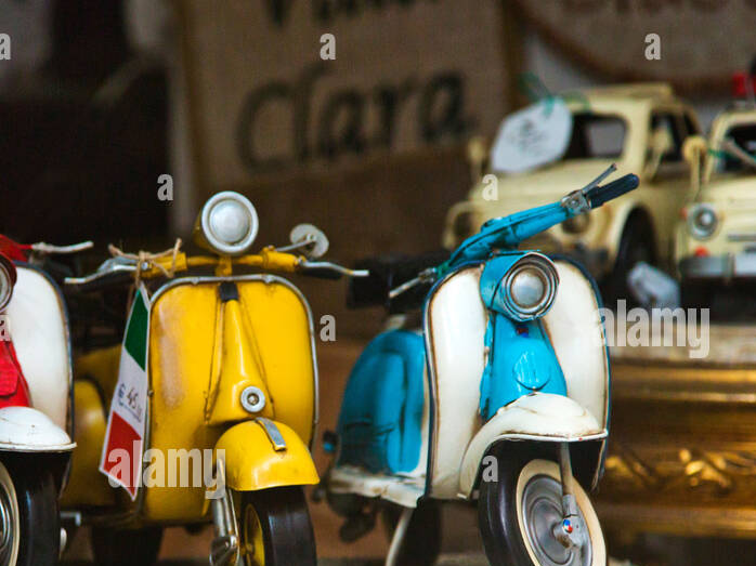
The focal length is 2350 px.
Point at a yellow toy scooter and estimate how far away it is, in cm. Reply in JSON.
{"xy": [204, 407], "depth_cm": 107.0}
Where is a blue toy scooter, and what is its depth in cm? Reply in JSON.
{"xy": [489, 410], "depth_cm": 105.6}
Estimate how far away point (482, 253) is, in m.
1.079
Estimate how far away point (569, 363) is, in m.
1.068
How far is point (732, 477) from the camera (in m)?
1.172
